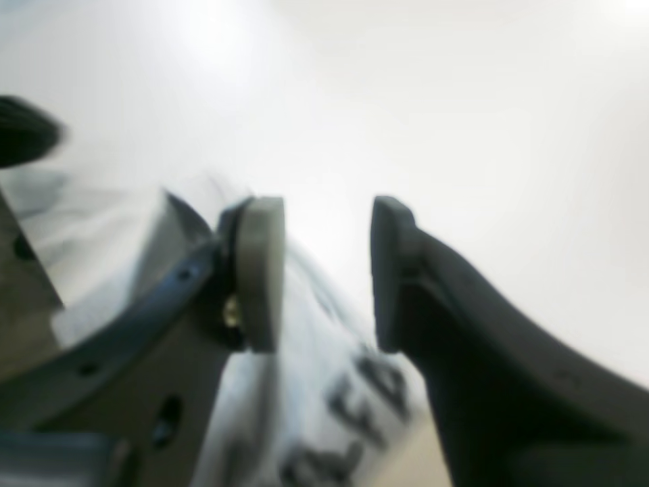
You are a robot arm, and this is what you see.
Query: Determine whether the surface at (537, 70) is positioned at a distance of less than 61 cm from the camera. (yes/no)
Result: Yes.
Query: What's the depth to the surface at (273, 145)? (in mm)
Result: 231 mm, roughly.
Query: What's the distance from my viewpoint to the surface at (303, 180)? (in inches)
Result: The depth is 9.5 in.
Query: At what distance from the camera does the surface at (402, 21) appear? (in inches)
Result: The camera is 9.0 in from the surface at (402, 21).
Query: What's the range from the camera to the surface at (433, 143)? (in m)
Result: 0.254 m, roughly.
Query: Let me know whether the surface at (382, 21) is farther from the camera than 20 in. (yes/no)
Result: No.
